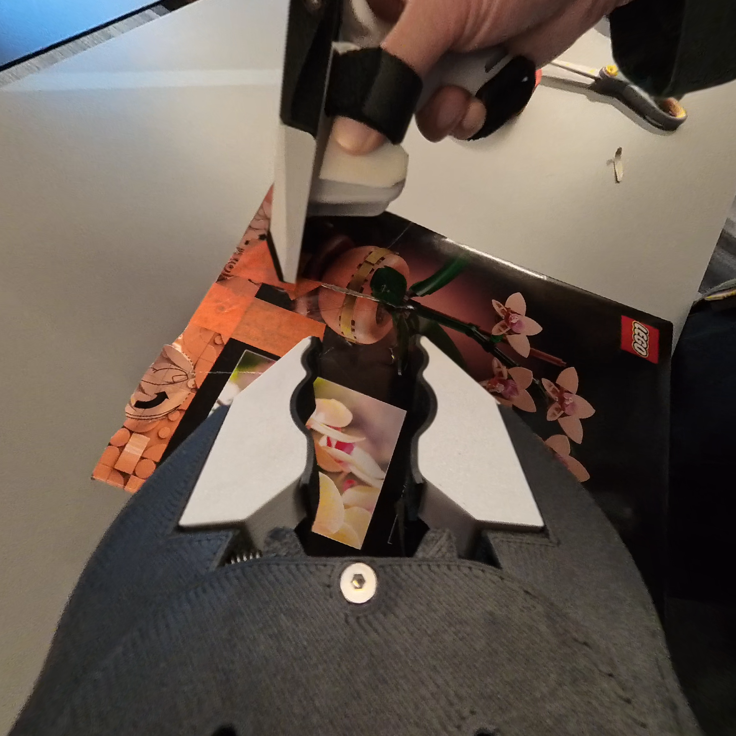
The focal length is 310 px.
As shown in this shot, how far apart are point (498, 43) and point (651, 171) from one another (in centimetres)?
33.7

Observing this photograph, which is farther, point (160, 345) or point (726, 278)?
point (726, 278)

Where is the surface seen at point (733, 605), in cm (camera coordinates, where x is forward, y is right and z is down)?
(19.6, 23.2, 15.0)

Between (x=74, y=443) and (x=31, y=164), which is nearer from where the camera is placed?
(x=74, y=443)

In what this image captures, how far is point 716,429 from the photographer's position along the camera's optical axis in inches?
8.49

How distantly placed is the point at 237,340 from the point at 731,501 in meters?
0.318

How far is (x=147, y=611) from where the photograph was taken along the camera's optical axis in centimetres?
5.0

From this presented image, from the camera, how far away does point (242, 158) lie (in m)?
0.268

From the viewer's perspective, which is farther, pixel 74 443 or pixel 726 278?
pixel 726 278

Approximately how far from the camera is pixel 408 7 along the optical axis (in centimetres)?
11.4

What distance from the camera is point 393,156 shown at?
0.142 m

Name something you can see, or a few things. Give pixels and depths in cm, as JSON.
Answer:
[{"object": "pale table", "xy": [119, 199], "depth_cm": 23.9}, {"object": "small scrap", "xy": [617, 163], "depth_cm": 33.6}, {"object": "flat box", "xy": [518, 286], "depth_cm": 18.0}]

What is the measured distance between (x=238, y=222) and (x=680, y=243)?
42.5cm

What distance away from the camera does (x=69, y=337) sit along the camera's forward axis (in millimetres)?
203

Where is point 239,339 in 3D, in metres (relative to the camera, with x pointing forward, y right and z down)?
(0.154, -0.064, -0.014)

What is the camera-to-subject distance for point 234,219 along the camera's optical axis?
24.8cm

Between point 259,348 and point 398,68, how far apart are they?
12.8 cm

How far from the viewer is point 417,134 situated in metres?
0.309
